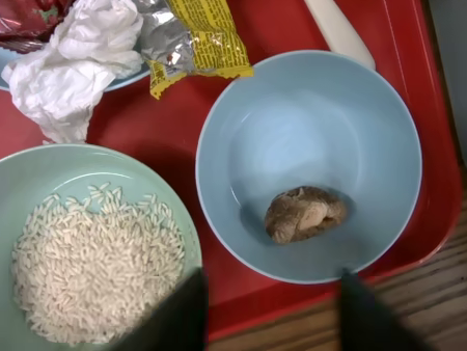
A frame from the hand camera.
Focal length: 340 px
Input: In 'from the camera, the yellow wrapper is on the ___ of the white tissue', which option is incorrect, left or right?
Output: left
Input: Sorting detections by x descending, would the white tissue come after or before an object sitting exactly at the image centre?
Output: after
